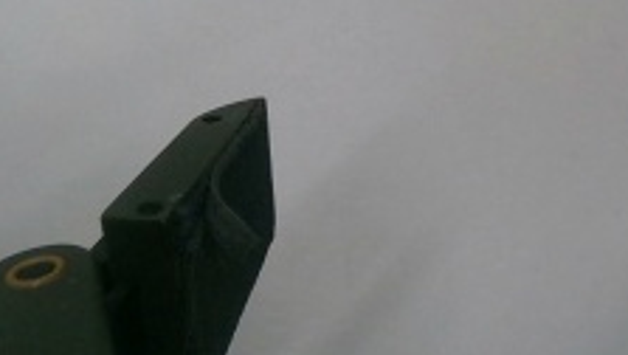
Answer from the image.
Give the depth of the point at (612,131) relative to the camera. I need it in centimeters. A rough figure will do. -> 21 centimeters
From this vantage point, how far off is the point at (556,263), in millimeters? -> 184 millimeters
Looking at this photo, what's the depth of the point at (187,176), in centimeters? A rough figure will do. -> 8 centimeters
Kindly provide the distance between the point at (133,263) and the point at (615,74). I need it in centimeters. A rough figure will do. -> 21 centimeters
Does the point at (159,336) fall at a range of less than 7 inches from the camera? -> yes
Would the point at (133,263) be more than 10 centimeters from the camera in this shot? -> no
